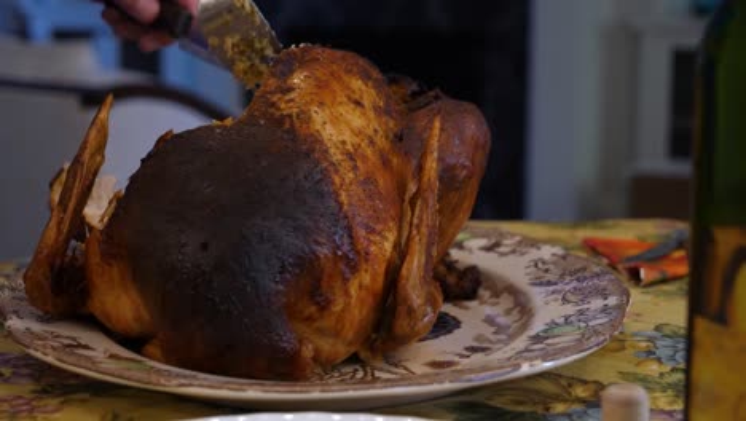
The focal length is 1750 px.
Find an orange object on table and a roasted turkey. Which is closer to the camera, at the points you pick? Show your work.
Orange object on table: pixel (639, 268), depth ≈ 160.0 cm
Roasted turkey: pixel (273, 224), depth ≈ 124.1 cm
Depths: 124.1 < 160.0
Answer: roasted turkey
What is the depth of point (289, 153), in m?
1.273
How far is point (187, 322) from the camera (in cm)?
122.9
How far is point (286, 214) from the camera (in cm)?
124.6
